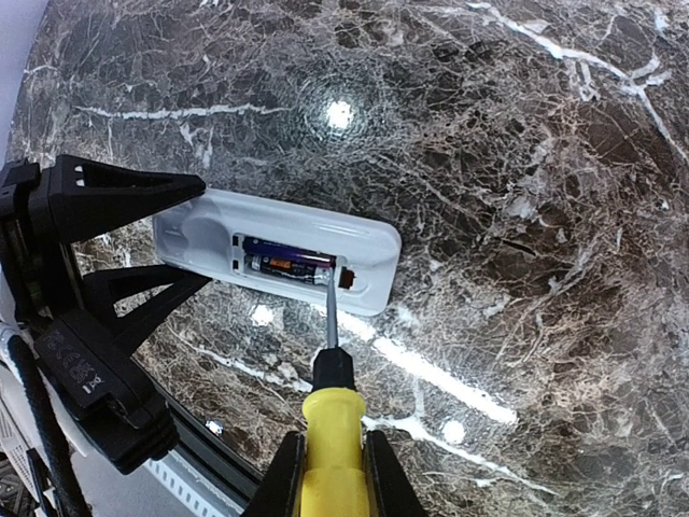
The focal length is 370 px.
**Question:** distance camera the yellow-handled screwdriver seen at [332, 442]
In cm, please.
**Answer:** 8.3

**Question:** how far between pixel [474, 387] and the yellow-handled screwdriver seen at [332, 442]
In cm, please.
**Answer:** 12.2

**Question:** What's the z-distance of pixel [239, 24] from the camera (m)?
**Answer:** 0.211

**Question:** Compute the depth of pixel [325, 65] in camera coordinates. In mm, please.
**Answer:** 191

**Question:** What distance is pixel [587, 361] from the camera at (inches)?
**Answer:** 6.0

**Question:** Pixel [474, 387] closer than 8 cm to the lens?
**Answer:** No

